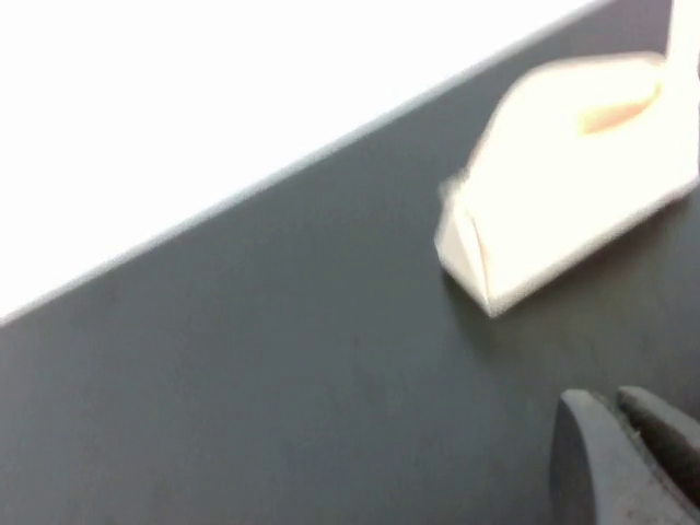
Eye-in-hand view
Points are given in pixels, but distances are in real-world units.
How far apart, point to point, are the spot at [190, 314] and the spot at [618, 479]?
Approx. 528 millimeters
How far apart, point to point, are the spot at [24, 476] and the spot at [150, 392]?
Approx. 110 millimeters
How far apart, point to point, are the spot at [576, 434] and the spot at [547, 456]?
Approx. 321 millimeters
whether the spot at [24, 476] is farther from the viewer than the spot at [547, 456]
(Y/N)
Y
From the camera's viewpoint, is the spot at [618, 479] closer in than the spot at [184, 290]? (Y/N)
Y
